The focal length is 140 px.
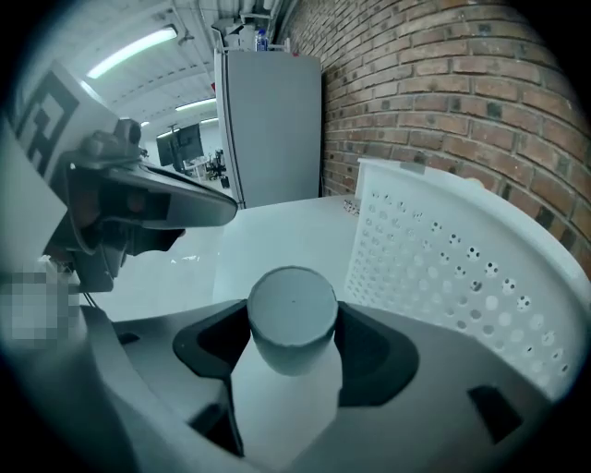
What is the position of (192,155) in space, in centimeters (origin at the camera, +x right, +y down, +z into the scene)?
(-221.3, -170.0, 234.1)

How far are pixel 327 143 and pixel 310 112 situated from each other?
0.224 metres

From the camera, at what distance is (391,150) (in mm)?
403

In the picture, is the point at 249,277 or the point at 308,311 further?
the point at 249,277

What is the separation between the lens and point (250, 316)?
0.071 m

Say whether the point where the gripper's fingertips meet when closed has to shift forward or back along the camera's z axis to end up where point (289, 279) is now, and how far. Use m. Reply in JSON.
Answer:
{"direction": "back", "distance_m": 0.020}

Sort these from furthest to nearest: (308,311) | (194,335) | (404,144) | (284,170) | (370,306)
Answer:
(284,170)
(404,144)
(370,306)
(308,311)
(194,335)

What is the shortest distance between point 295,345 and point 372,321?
4.2 centimetres

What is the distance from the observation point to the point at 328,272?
28.6 centimetres

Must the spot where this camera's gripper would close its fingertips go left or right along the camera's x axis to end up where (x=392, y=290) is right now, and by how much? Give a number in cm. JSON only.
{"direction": "right", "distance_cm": 11.2}

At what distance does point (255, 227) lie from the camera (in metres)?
0.437

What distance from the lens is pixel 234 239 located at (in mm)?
392

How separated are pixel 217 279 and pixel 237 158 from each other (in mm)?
640

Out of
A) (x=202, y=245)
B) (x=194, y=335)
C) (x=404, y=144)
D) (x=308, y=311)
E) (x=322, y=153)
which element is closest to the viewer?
(x=194, y=335)

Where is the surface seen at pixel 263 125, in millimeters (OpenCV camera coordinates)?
(-167, -564, 598)

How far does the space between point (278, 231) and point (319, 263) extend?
16.9cm

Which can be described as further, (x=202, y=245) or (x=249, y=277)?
(x=202, y=245)

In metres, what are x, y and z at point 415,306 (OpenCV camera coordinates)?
(0.113, 0.068, 0.101)

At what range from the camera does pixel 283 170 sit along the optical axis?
765 mm

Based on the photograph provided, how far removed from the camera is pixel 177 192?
0.229ft

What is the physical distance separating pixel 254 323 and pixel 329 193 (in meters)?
0.950

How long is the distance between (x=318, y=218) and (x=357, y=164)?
37.9 cm

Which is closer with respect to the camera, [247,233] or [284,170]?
[247,233]

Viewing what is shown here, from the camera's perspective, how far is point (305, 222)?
456mm

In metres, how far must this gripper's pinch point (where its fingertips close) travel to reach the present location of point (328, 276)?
0.187

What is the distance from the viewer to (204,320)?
0.173 feet

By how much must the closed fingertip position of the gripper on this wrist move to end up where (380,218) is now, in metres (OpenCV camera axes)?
(0.092, -0.070, 0.021)
